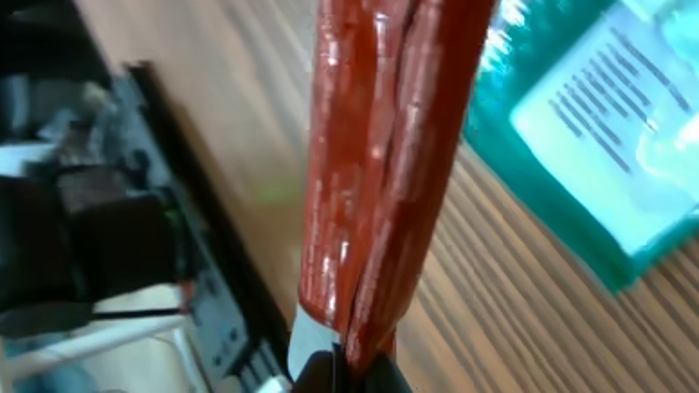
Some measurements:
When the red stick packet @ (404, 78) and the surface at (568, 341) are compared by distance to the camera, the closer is the red stick packet @ (404, 78).
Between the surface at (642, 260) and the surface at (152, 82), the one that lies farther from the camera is the surface at (152, 82).
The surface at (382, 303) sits eight centimetres from the camera.
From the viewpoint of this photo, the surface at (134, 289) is thirty-six centimetres away.
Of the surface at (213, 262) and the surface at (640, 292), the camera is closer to the surface at (640, 292).
